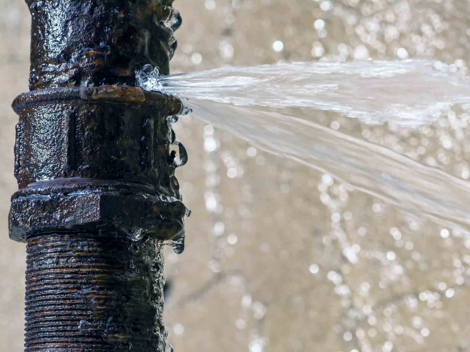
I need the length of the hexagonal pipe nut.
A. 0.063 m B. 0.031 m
A
